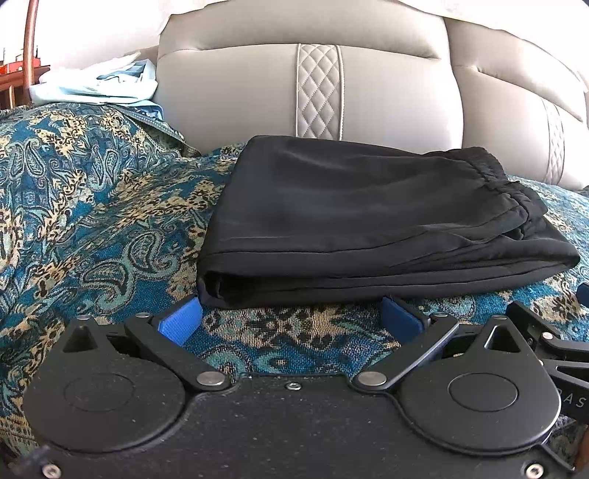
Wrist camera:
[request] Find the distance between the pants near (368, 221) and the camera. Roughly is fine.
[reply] The pants near (368, 221) appears at a camera distance of 19 centimetres.
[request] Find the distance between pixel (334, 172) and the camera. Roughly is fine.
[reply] Pixel (334, 172) appears at a camera distance of 27 centimetres.
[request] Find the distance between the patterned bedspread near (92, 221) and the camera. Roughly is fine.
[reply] The patterned bedspread near (92, 221) appears at a camera distance of 26 centimetres.
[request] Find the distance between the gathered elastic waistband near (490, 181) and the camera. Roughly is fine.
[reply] The gathered elastic waistband near (490, 181) appears at a camera distance of 23 centimetres.
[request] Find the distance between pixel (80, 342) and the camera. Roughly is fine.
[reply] Pixel (80, 342) appears at a camera distance of 7 centimetres.
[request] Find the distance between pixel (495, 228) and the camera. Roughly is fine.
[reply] Pixel (495, 228) appears at a camera distance of 17 centimetres.
